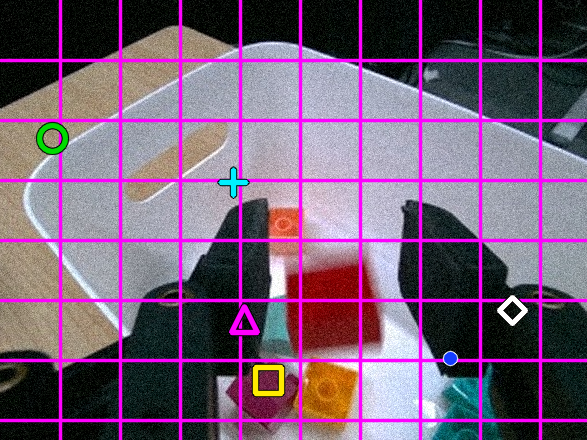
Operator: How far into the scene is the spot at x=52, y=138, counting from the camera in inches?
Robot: 17.6 in
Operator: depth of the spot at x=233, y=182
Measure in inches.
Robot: 12.3 in
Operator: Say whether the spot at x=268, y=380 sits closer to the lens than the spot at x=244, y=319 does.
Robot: no
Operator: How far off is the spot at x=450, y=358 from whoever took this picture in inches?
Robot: 3.0 in
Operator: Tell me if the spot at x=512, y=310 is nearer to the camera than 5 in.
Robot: yes
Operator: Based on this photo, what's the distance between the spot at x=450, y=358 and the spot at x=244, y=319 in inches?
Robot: 1.6 in
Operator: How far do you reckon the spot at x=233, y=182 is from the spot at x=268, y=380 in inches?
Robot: 5.8 in
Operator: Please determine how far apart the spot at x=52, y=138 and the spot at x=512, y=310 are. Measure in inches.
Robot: 19.6 in
